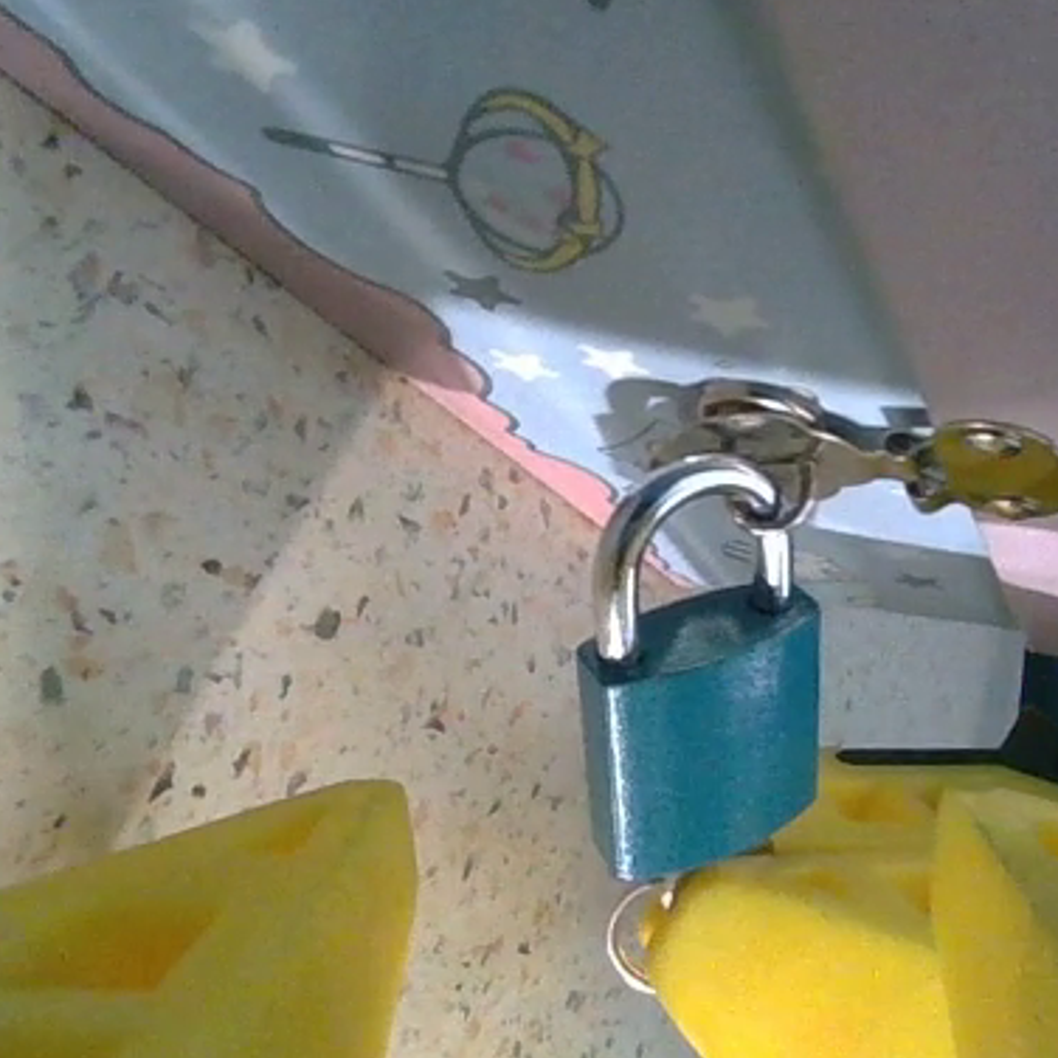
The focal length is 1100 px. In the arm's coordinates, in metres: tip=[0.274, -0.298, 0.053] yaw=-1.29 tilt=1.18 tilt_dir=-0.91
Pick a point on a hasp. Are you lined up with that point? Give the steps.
Hasp: at (741, 420)
Spot straight below the gripper: (291, 753)
Error right in the picture ≈ 0.017 m
Error up in the picture ≈ 0.034 m
Picture right, in the arm's axes = (cos(yaw), sin(yaw)) = (cos(-1.29), sin(-1.29)) = (0.277, -0.961)
Picture up, in the arm's axes = (-sin(yaw), cos(yaw)) = (0.961, 0.277)
Move = error right · picture right + error up · picture up = 0.017 · (0.277, -0.961) + 0.034 · (0.961, 0.277) = (0.037, -0.007) m
New position = tip + move = (0.274, -0.298) + (0.037, -0.007) = (0.311, -0.305) m
Distance to move = √(0.037² + (-0.007)²) = 0.038 m
Lined up (within 0.02 m)? 0.038 ≥ 0.02, so no
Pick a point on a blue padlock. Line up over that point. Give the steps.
Blue padlock: at (704, 735)
Spot straight below the gripper: (291, 753)
Error right in the picture ≈ 0.013 m
Error up in the picture ≈ 0.005 m
Picture right, in the arm's axes = (cos(yaw), sin(yaw)) = (cos(-1.29), sin(-1.29)) = (0.277, -0.961)
Picture up, in the arm's axes = (-sin(yaw), cos(yaw)) = (0.961, 0.277)
Move = error right · picture right + error up · picture up = 0.013 · (0.277, -0.961) + 0.005 · (0.961, 0.277) = (0.008, -0.011) m
New position = tip + move = (0.274, -0.298) + (0.008, -0.011) = (0.282, -0.309) m
Distance to move = √(0.008² + (-0.011)²) = 0.014 m
Lined up to begin with (within 0.02 m)? 0.014 < 0.02, so yes
